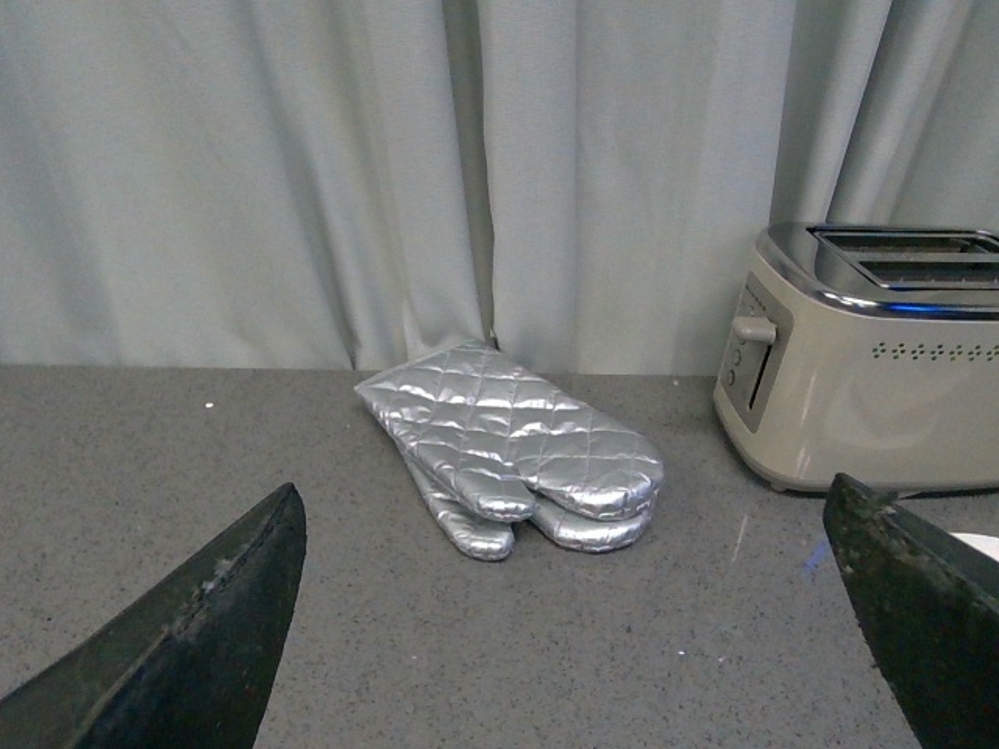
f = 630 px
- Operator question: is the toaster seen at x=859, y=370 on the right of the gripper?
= Yes
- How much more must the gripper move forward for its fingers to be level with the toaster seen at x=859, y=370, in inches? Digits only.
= 12.1
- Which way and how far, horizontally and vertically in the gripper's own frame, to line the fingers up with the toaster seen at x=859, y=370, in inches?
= right: 9.7; down: 5.7
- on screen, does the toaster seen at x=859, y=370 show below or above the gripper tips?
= Above
